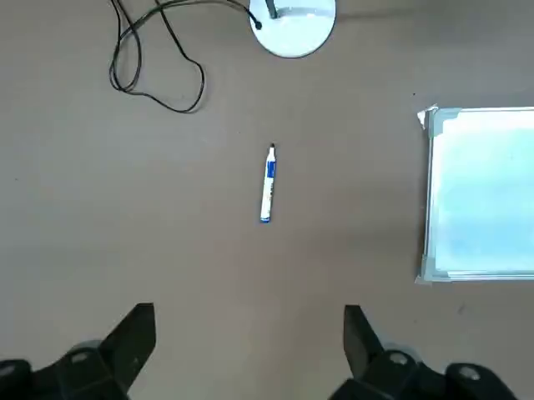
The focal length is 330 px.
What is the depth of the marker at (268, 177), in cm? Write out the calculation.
Real span ≈ 13.7 cm
Opposite edges: (264, 223), (272, 144)
Span in the image = sqrt((272 - 264)^2 + (223 - 144)^2) = 79 px
Depth = focal length * real span / span in the image = 330 * 13.7 / 79 = 57.2 cm
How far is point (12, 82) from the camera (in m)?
0.563
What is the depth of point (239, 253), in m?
0.587
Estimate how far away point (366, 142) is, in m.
0.553
